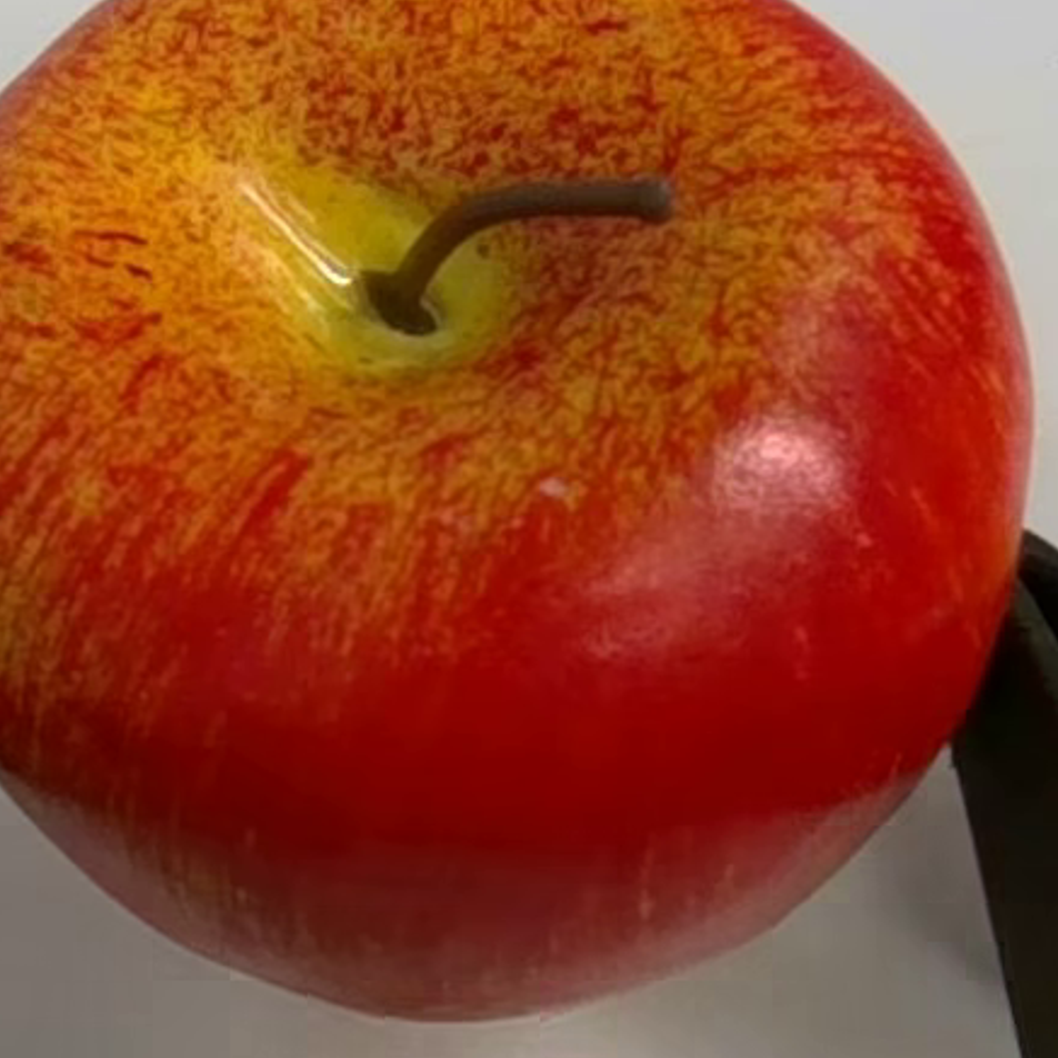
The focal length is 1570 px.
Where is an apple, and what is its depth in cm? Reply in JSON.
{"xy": [453, 499], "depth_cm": 8.5}
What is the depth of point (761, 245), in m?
0.09
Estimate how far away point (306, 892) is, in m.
0.09
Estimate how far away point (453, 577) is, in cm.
8.3
